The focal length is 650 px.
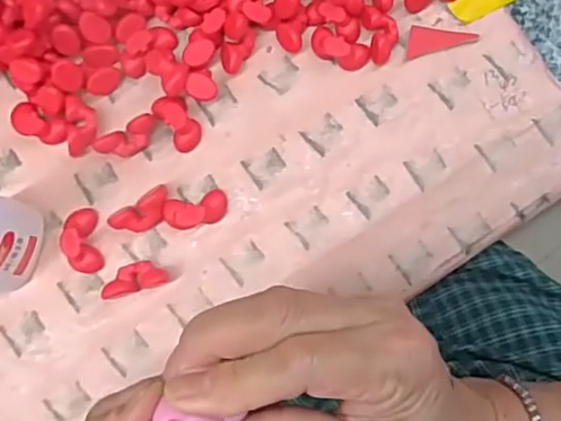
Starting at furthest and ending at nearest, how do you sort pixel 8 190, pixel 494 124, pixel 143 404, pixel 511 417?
pixel 8 190 > pixel 494 124 > pixel 511 417 > pixel 143 404

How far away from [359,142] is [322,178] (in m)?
0.027

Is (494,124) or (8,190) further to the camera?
(8,190)

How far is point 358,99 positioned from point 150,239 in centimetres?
12.7

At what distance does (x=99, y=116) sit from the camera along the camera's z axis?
35.7cm

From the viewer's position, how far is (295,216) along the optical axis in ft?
1.109

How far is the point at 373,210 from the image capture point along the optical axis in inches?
13.10

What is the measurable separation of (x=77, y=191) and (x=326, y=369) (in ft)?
0.593

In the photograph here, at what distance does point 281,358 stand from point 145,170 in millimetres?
150

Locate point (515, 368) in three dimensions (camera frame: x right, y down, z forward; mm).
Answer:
(151, 100, 411)

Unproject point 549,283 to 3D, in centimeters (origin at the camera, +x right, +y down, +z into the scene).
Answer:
(19.4, 5.3, 45.3)

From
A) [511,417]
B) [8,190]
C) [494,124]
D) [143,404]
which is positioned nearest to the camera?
[143,404]

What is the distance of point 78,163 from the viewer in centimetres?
35.6

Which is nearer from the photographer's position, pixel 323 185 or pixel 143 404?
pixel 143 404

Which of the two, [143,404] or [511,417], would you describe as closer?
[143,404]

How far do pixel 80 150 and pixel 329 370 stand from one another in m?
0.184

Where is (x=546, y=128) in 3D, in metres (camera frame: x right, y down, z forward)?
(0.140, -0.043, 0.322)

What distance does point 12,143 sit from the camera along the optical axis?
0.362 m

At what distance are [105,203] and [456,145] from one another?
0.597ft

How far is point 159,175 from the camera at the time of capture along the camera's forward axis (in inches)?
13.77

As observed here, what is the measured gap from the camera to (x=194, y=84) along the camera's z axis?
0.336 meters

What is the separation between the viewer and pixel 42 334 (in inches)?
13.98

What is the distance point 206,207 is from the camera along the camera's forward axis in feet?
1.105
